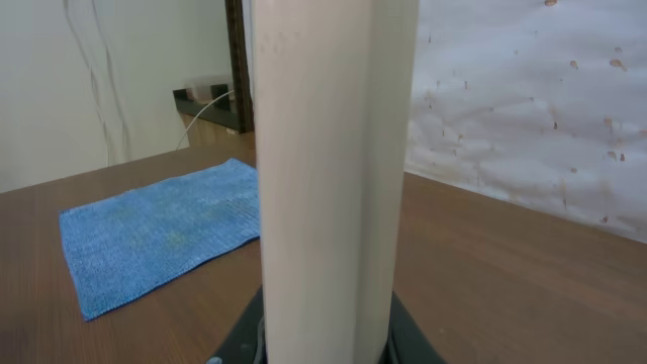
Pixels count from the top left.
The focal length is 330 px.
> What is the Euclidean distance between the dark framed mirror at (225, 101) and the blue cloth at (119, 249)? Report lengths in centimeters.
About 86.5 cm
